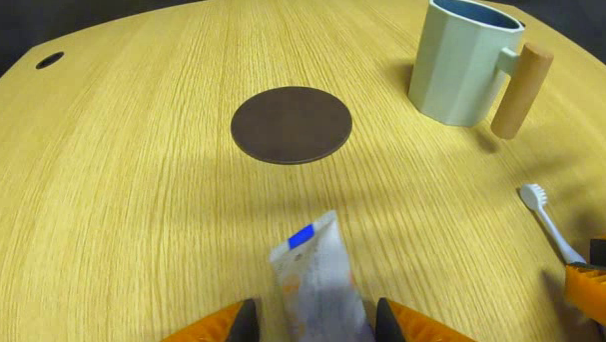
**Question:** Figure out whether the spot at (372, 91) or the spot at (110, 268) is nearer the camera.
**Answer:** spot at (110, 268)

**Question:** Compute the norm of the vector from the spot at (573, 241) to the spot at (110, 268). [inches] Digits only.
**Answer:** 11.4

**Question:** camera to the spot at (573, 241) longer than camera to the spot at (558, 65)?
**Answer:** No.

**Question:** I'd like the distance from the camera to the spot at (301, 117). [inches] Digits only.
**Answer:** 9.0

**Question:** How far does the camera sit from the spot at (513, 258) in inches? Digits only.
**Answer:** 5.8

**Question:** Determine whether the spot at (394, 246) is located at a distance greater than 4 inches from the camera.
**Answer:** Yes.

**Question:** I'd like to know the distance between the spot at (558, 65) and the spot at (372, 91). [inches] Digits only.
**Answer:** 13.9

